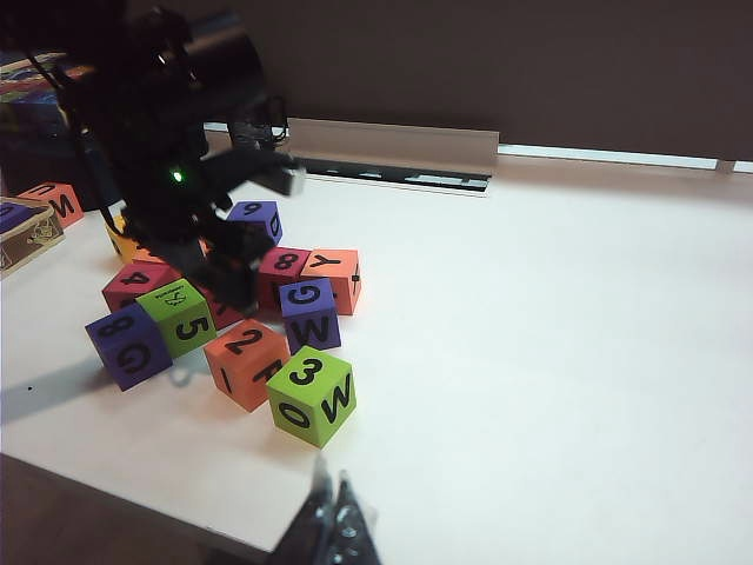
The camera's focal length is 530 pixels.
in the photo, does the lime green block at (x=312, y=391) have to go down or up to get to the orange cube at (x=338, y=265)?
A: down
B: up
B
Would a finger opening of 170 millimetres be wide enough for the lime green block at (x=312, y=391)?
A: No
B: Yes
B
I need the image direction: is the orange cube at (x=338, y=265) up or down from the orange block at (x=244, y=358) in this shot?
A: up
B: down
A
